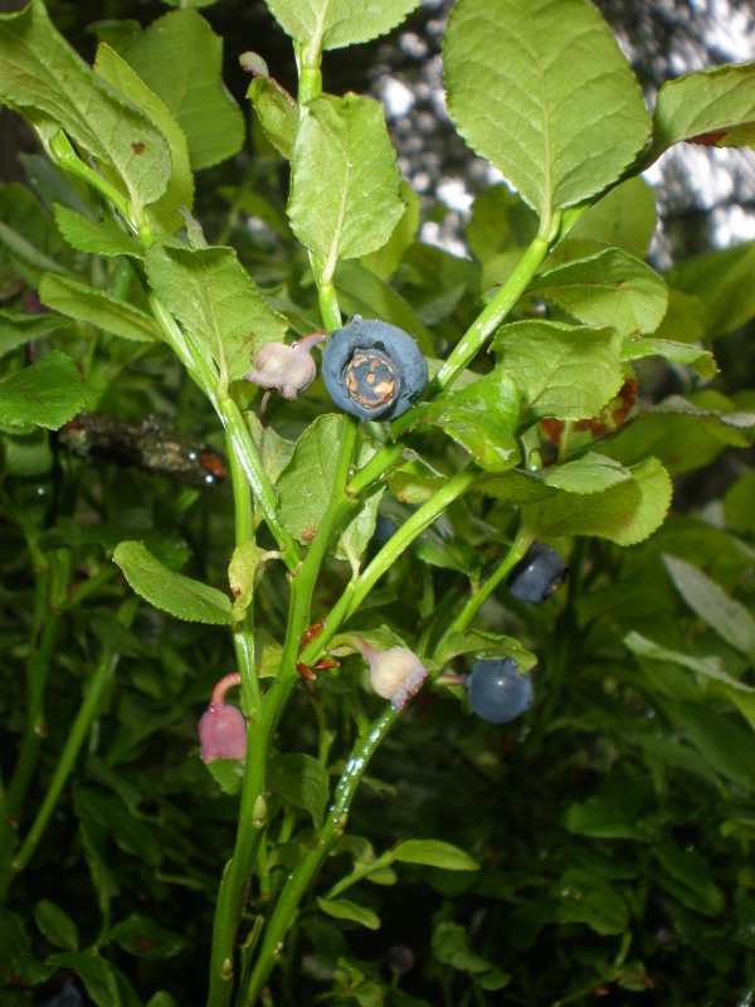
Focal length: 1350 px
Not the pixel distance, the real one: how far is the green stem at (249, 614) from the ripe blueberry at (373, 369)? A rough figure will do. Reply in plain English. I get 1 inch.
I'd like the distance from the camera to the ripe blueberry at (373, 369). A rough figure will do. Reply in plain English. It's roughly 4 inches from the lens.
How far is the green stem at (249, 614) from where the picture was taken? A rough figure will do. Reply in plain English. 4 inches or so.
